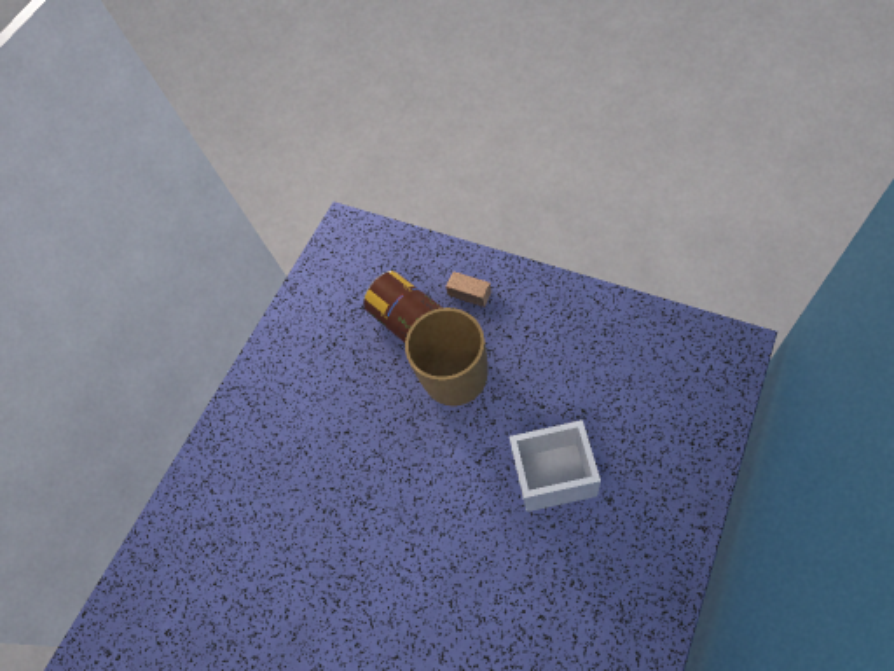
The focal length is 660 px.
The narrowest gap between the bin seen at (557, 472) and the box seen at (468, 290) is 0.23 meters.
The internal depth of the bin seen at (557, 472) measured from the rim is 0.07 meters.
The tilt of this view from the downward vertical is 28°.
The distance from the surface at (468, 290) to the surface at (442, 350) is 0.10 meters.
